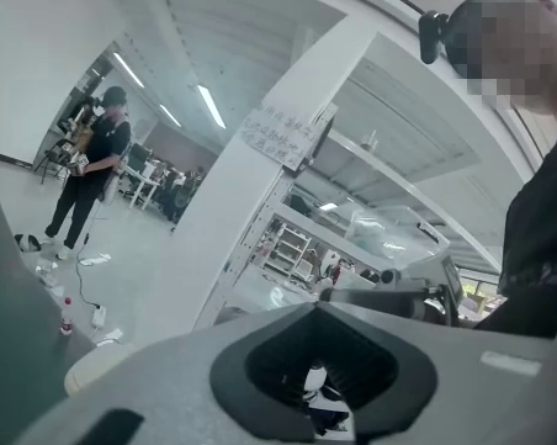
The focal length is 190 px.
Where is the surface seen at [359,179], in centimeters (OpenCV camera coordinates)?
(48.4, -26.3, 103.6)

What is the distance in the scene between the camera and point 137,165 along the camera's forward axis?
11.700 feet

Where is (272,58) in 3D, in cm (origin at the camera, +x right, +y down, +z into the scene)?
(-12.6, -182.8, 168.0)

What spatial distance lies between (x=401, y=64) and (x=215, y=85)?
307.7 centimetres

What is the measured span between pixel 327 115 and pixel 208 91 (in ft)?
7.94

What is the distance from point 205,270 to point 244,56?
2509 mm

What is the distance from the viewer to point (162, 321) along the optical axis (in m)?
0.66

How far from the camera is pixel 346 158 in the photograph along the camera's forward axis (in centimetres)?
88.4

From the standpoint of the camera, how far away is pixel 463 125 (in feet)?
2.77

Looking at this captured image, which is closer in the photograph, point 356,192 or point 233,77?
point 356,192

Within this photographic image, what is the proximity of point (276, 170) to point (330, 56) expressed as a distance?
0.67 m

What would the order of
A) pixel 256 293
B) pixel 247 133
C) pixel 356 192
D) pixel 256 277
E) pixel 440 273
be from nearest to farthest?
pixel 440 273
pixel 247 133
pixel 256 293
pixel 256 277
pixel 356 192

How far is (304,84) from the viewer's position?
69.1 centimetres

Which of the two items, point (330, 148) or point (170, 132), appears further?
point (170, 132)

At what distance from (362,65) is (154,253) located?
3.64 m

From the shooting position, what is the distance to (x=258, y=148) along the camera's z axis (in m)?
0.68

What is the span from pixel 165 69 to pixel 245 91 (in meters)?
2.08

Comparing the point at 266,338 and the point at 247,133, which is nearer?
the point at 266,338

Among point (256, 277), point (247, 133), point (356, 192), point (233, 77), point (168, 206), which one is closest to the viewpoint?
point (247, 133)

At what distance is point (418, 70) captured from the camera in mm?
765

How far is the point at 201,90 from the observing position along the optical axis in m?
2.35

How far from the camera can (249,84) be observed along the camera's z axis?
2.35 meters

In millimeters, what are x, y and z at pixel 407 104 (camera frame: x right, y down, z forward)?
(1153, -1104, 1275)
